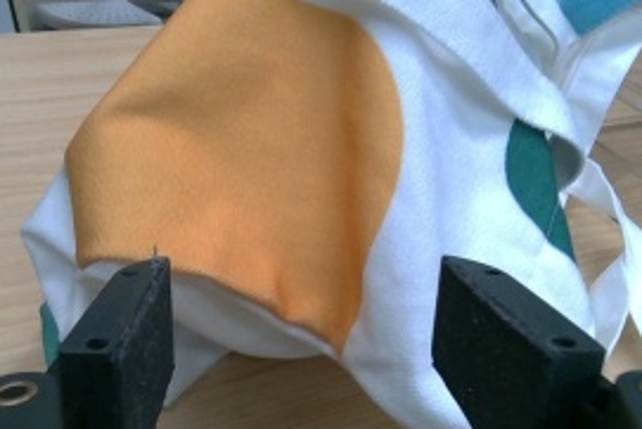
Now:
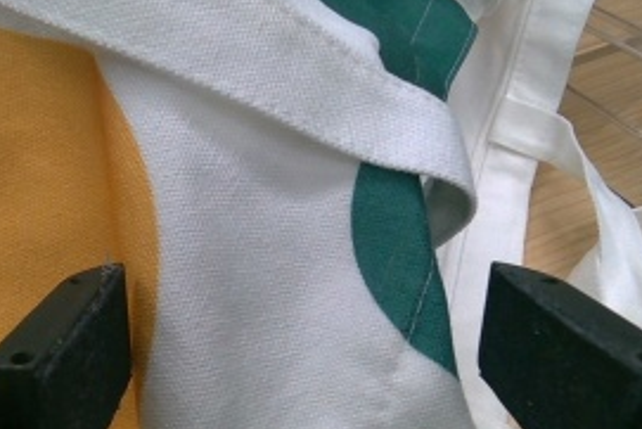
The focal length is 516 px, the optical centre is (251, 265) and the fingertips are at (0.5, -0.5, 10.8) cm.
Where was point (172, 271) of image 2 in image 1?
[412, 155]
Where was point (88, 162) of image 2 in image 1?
[319, 93]
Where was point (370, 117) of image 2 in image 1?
[525, 91]
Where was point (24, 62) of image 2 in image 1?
[287, 16]
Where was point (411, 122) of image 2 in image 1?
[547, 101]
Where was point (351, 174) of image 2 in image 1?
[507, 127]
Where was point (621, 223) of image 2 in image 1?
[640, 242]
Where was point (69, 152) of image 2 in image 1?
[305, 84]
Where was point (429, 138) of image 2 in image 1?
[557, 114]
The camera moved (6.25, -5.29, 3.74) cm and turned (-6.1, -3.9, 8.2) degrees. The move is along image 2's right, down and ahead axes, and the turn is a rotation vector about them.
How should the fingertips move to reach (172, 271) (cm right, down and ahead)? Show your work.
In image 1: (412, 155)
Lens distortion: small
Without the rotation = (412, 155) rotated by (6.1, 3.9, -8.2) degrees = (435, 67)
Parallax in x = 435 - 172 = 263 px
Pixels from centre = 435 - 251 = 184 px
Depth = (focal length × move right - pixels from centre × move ahead) / parallax = (516 × 6.25 - 184 × 3.74) / 263 = (3225 - 688.16) / 263 = 2536.84 / 263 = 9.6 cm
Right of the camera = (x - centre x) × depth / focal length = (172 - 251) × 9.6 / 516 = -1.5 cm
Down from the camera = (y - centre y) × depth / focal length = (271 - 265) × 9.6 / 516 = 0.1 cm
Offset = (right, down, depth) - fingertips = (-1.5, 0.1, 9.6) - (0.5, -0.5, 10.8) = (-2.0, 0.6, -1.2) cm
Between the fingers? yes
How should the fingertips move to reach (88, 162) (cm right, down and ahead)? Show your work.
In image 1: (319, 93)
Lens distortion: small
Without the rotation = (319, 93) rotated by (6.1, 3.9, -8.2) degrees = (328, 16)
Parallax in x = 328 - 88 = 240 px
Pixels from centre = 328 - 251 = 77 px
Depth = (focal length × move right - pixels from centre × move ahead) / parallax = (516 × 6.25 - 77 × 3.74) / 240 = (3225 - 287.98) / 240 = 2937.02 / 240 = 12.2 cm
Right of the camera = (x - centre x) × depth / focal length = (88 - 251) × 12.2 / 516 = -3.9 cm
Down from the camera = (y - centre y) × depth / focal length = (162 - 265) × 12.2 / 516 = -2.4 cm
Offset = (right, down, depth) - fingertips = (-3.9, -2.4, 12.2) - (0.5, -0.5, 10.8) = (-4.4, -1.9, 1.4) cm
Between the fingers? no
